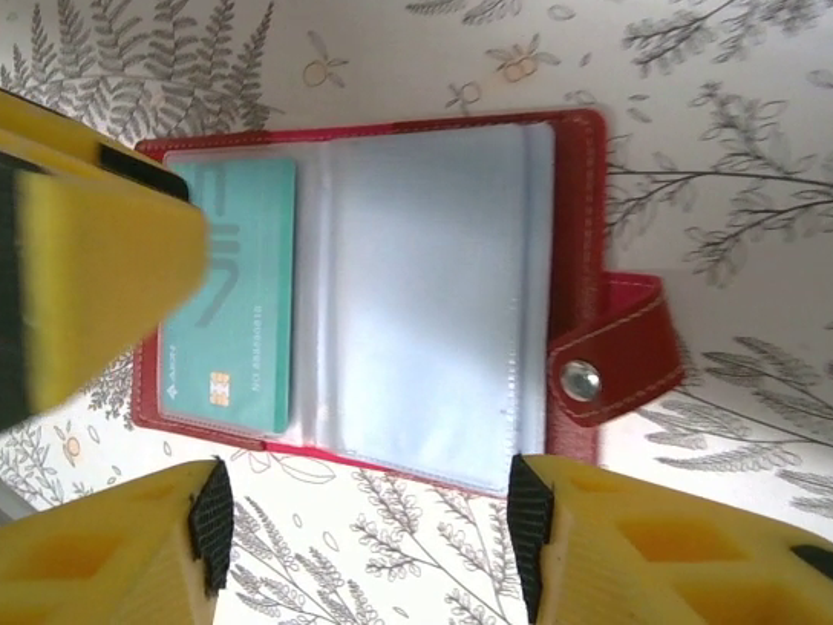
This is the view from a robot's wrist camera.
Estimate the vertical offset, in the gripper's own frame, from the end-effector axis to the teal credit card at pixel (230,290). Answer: 0.8 inches down
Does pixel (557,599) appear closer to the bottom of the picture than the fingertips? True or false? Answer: True
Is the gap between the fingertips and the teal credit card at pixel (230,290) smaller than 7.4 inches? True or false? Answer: True
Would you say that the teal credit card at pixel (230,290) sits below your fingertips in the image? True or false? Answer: False
